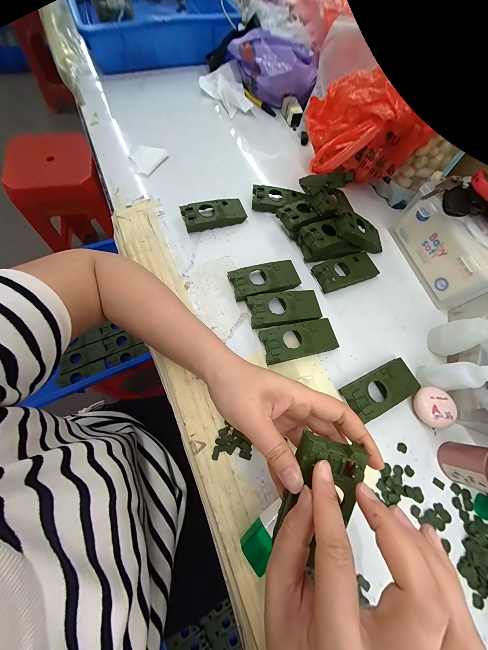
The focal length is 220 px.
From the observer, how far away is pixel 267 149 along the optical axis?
1.968 ft

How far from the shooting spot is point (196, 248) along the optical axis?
35.4 cm

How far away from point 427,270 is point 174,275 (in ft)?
1.319

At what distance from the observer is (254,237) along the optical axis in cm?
37.1

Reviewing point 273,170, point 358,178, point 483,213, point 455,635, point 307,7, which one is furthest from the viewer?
point 273,170

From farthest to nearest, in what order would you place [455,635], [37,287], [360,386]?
[360,386], [37,287], [455,635]

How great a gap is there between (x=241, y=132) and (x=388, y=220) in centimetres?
41.0

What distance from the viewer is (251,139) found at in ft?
1.847

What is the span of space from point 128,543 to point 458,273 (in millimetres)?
511

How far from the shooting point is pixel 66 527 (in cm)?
16.3

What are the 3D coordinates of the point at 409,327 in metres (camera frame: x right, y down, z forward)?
(0.252, 0.004, 0.330)

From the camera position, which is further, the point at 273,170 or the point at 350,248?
the point at 273,170

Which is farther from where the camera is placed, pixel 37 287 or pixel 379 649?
pixel 37 287

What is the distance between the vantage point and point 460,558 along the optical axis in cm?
23.5

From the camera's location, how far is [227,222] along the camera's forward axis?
36.4 centimetres

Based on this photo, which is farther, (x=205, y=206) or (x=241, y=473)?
(x=205, y=206)

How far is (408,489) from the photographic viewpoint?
0.831 feet

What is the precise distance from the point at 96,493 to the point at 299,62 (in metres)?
0.752

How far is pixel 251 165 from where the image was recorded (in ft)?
2.054

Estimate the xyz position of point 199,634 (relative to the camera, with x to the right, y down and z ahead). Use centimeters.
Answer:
(-8.0, 55.3, 38.8)

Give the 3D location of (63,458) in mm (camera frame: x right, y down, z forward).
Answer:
(-152, 112, 182)

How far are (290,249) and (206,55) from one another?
554mm

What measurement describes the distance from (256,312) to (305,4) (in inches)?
24.91
